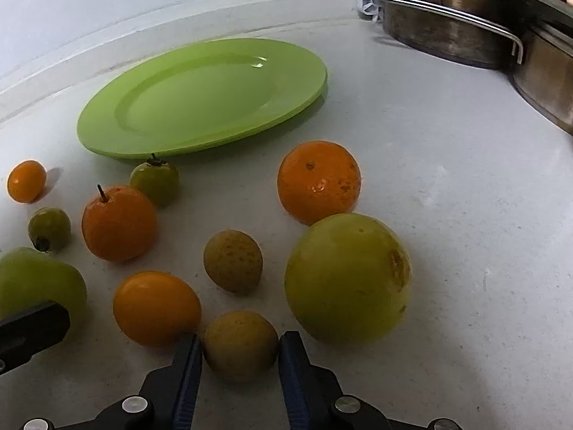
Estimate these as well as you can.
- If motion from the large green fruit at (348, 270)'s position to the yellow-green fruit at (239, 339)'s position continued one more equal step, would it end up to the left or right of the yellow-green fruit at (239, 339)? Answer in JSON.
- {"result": "left"}
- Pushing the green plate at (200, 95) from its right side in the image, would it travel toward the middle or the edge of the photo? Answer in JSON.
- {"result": "the edge"}
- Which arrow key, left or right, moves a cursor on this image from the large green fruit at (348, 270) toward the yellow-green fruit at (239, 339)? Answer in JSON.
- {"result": "left"}
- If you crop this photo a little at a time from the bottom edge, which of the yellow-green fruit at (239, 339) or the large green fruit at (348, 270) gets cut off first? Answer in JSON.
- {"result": "the yellow-green fruit"}
